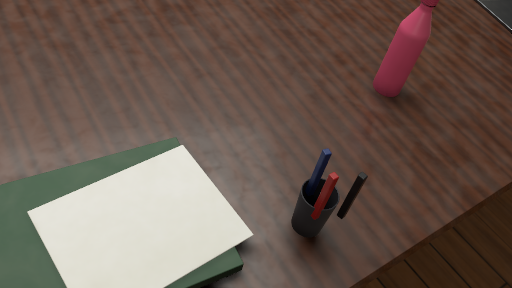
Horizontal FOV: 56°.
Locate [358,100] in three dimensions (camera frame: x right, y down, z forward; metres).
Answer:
(0.230, -0.098, 1.085)

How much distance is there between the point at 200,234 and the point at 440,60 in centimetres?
81.5

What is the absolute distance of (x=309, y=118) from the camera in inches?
40.20

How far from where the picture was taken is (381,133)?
1.028 m

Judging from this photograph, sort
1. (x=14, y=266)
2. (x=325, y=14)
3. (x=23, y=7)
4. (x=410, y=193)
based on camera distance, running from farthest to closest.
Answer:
(x=325, y=14), (x=23, y=7), (x=410, y=193), (x=14, y=266)

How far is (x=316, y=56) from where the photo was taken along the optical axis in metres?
1.164

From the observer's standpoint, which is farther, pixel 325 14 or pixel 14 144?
pixel 325 14

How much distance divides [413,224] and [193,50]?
0.602 metres

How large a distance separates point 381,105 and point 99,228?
0.661 m

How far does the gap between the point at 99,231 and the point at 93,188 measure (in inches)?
3.24

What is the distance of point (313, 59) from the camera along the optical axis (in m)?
1.154

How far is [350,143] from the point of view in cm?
99.4

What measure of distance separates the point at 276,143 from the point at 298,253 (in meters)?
0.241

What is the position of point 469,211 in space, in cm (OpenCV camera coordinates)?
(41.9, 13.3, 94.9)

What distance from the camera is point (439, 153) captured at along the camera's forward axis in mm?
1018

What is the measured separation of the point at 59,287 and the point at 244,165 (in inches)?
14.90

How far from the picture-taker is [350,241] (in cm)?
83.9

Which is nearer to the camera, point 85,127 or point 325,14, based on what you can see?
point 85,127

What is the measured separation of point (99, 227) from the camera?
749 mm

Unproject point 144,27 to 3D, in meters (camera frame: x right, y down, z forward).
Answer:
(-0.260, -0.271, 1.126)

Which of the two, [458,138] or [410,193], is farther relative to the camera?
[458,138]

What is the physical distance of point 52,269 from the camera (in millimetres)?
697

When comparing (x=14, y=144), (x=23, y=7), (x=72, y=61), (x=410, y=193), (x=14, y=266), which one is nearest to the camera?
(x=14, y=266)
